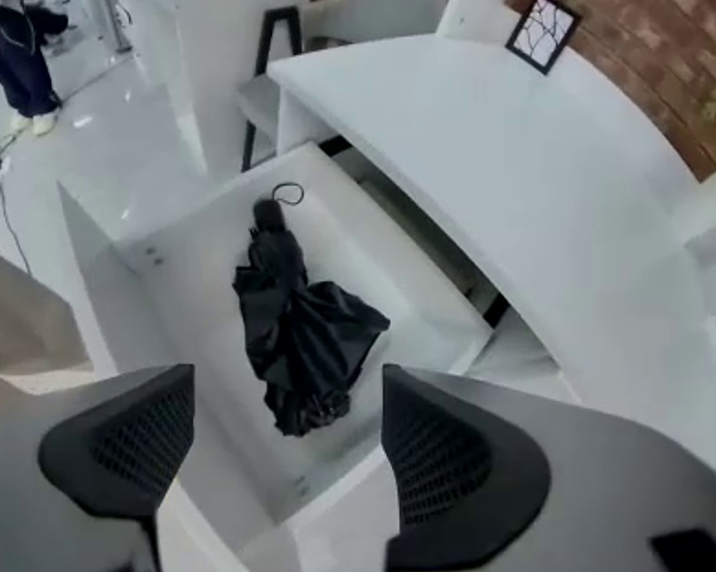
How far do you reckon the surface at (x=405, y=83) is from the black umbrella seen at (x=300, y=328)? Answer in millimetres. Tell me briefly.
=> Around 299 millimetres, point to point.
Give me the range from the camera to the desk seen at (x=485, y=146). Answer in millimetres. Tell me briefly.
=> Close to 264 millimetres.
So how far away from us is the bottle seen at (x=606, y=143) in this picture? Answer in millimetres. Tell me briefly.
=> I can't tell, because I don't see any bottle.
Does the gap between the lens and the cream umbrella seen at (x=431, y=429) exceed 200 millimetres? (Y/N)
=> This image doesn't seem to have a cream umbrella in it.
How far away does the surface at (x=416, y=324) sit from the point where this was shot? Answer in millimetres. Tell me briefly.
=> I'd estimate 394 millimetres.
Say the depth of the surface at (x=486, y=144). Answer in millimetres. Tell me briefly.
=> 267 millimetres from the camera.
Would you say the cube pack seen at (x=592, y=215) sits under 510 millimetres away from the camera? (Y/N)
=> I'd need a view that shows the cube pack, and this one doesn't.
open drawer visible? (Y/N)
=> Y
